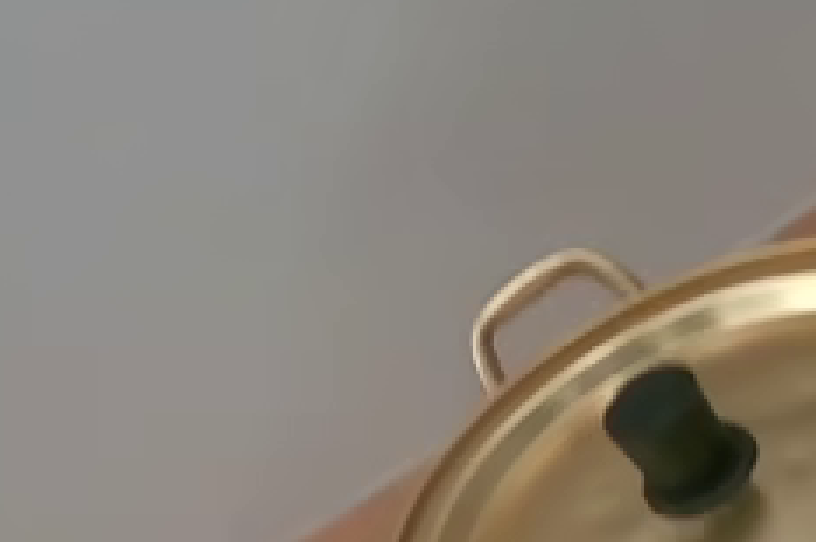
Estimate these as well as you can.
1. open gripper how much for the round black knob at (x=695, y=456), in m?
0.020
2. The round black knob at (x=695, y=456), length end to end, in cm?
3.3
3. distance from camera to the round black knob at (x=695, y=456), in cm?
29.4
